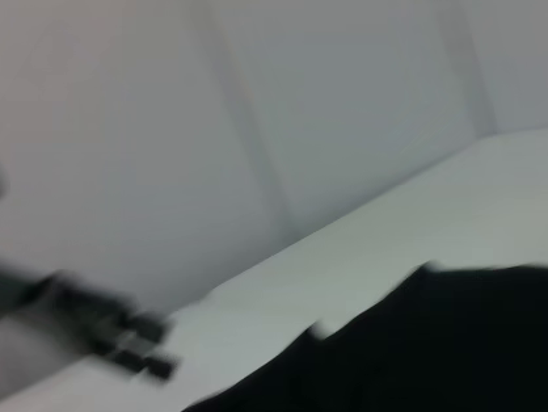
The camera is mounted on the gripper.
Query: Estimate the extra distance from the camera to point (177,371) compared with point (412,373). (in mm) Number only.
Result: 173
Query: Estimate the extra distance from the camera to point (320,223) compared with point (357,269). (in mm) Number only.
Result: 262
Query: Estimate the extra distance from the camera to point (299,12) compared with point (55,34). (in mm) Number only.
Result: 146
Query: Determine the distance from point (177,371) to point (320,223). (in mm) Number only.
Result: 427
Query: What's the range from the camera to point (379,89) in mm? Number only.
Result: 1153
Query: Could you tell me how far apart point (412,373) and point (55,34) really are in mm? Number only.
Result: 604
